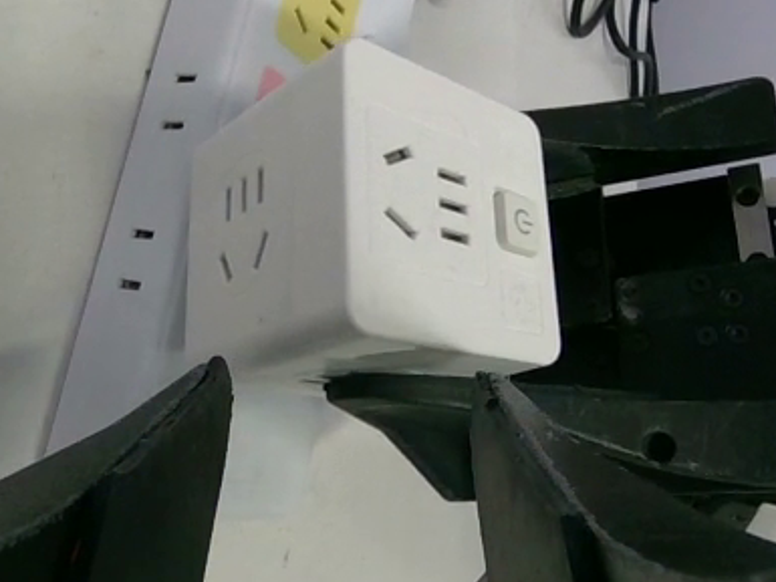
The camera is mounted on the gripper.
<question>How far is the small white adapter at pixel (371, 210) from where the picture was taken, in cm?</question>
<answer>The small white adapter at pixel (371, 210) sits about 14.2 cm away.</answer>
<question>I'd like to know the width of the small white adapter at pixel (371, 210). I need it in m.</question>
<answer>Looks like 0.079 m.</answer>
